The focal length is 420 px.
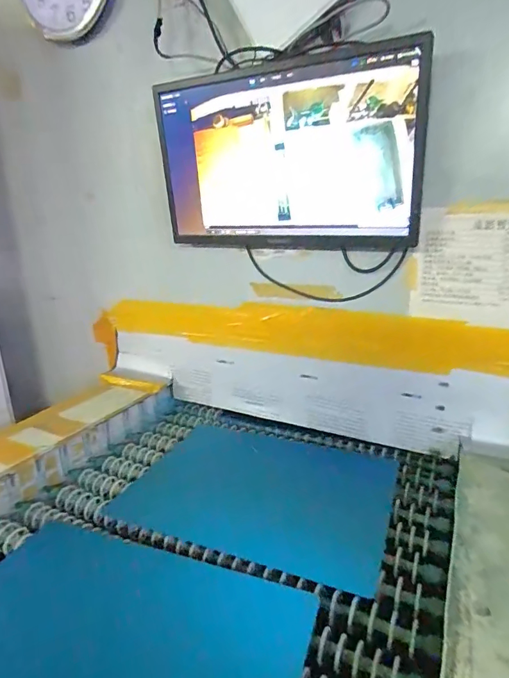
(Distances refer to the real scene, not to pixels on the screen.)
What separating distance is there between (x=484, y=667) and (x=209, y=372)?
777 millimetres

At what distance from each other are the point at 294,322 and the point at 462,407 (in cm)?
37.2

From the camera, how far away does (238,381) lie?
3.400ft

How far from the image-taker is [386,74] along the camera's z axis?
0.662 m

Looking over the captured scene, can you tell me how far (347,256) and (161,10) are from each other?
66.1 cm

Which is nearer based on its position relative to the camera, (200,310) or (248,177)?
(248,177)

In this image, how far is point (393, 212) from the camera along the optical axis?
28.51 inches

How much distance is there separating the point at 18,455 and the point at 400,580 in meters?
0.673

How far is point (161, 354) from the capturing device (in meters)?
1.125

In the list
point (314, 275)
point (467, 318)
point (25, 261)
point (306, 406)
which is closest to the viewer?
point (467, 318)

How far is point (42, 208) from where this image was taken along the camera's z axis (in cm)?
131.1

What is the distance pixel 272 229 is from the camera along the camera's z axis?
83.5cm

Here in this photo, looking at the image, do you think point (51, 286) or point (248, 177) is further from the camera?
point (51, 286)

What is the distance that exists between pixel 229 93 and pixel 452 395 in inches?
28.04

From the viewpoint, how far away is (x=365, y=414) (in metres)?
0.899

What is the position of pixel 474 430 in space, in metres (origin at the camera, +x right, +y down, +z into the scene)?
(0.421, 0.176, 0.807)

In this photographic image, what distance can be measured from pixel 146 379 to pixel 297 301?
0.483 meters

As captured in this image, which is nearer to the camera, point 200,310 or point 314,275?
point 314,275

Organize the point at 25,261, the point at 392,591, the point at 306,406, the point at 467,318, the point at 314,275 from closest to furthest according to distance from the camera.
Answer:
the point at 392,591 → the point at 467,318 → the point at 314,275 → the point at 306,406 → the point at 25,261

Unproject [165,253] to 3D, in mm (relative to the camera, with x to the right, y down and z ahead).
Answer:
(-296, -284, 1399)

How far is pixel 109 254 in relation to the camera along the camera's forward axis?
1.407 meters

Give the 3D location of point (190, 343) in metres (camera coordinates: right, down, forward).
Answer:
(-0.164, 0.012, 1.078)

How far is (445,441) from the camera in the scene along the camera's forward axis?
83.8cm
